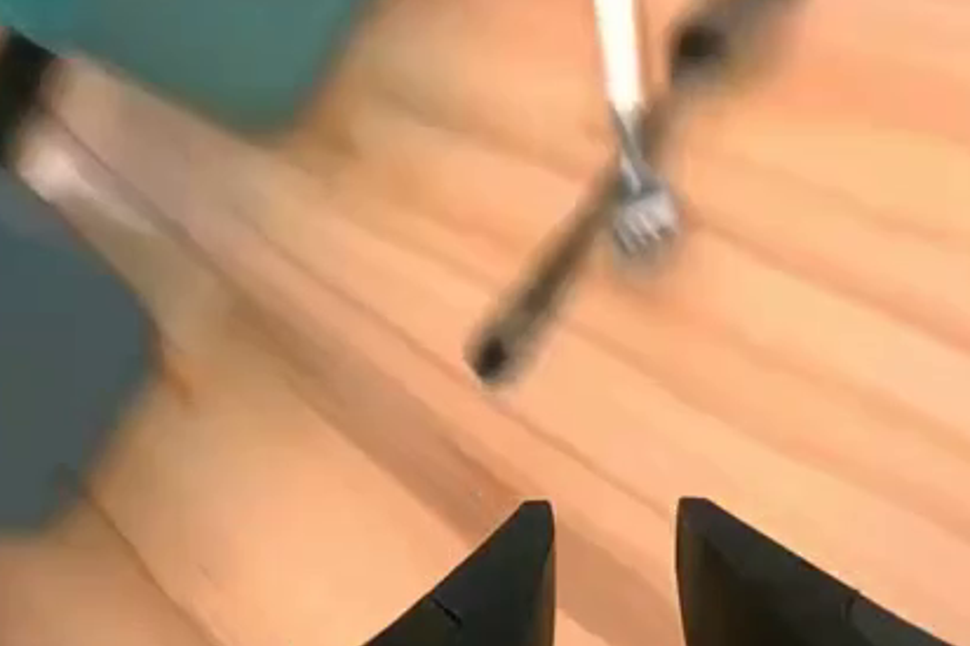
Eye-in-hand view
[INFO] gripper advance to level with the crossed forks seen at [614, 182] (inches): 8.5
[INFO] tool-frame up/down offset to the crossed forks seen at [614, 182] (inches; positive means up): 1.1
